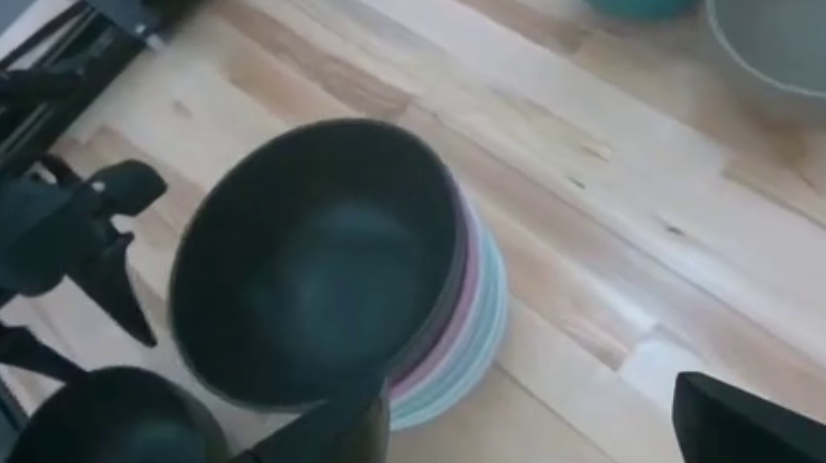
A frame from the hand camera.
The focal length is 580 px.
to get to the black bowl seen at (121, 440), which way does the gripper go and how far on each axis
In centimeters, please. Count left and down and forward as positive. 26.9, 19.3, 26.0
